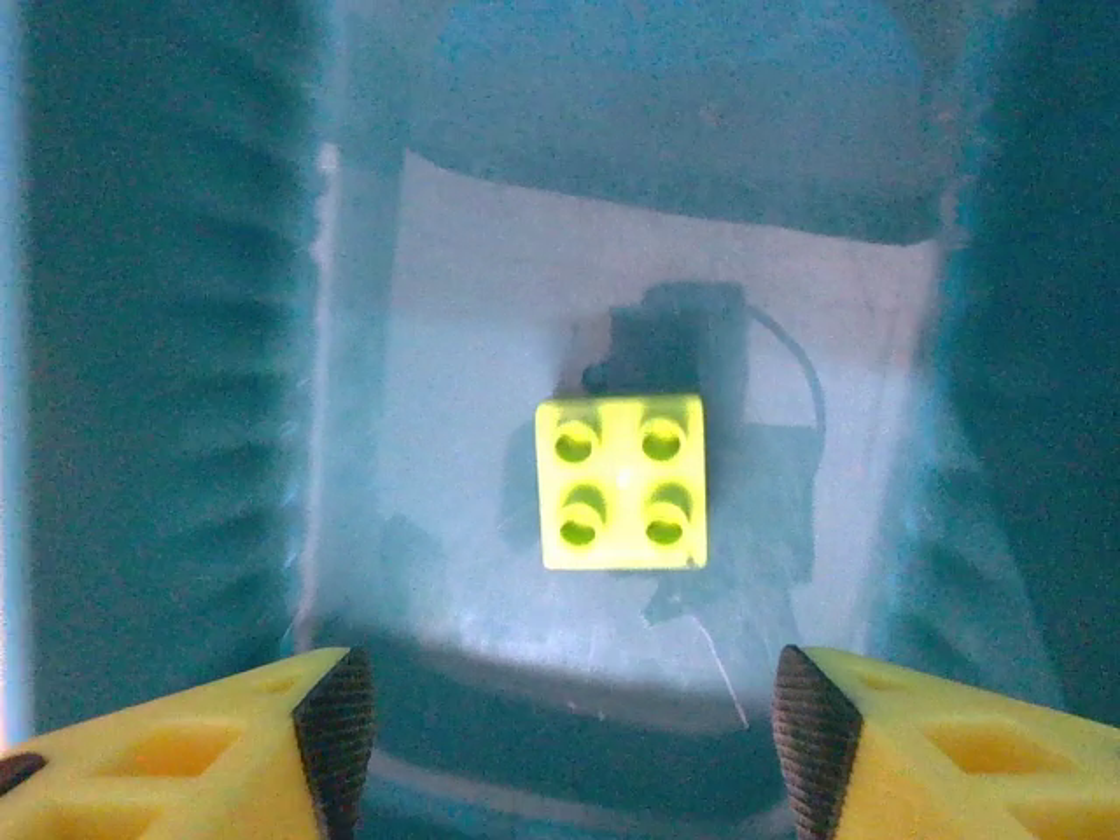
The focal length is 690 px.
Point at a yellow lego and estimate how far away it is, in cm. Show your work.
Location: (620, 459)
Edge pixels: (618, 397), (624, 568)
Size in pixels = sqrt((624 - 618)^2 + (568 - 397)^2) = 171 px
Physical size ≈ 3.4 cm
Depth = focal length * physical size / size in pixels = 690 * 3.4 / 171 = 13.7 cm
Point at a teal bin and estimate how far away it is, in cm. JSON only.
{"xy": [317, 240], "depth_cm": 15.7}
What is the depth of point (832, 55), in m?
0.134
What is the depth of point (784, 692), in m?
0.089
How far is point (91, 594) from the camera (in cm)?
11.8
